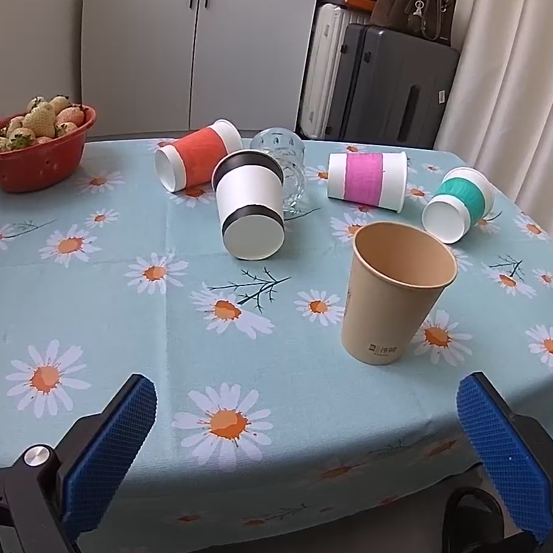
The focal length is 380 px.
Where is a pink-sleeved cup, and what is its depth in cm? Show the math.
Pixel: (367, 181)
Endpoints: (327, 178), (406, 182)
Size in pixels = sqrt((406 - 327)^2 + (182 - 178)^2) = 79 px
True size: about 9.3 cm
Distance = focal length * true size / size in pixels = 380 * 9.3 / 79 = 44.7 cm
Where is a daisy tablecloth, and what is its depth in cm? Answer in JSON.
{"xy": [113, 329], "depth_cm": 25.6}
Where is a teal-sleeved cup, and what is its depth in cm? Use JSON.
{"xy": [458, 204], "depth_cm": 39.6}
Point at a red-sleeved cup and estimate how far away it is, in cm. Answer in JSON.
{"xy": [198, 163], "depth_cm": 40.2}
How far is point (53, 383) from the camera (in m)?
0.208
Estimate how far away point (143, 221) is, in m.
0.366
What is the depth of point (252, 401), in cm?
23.4
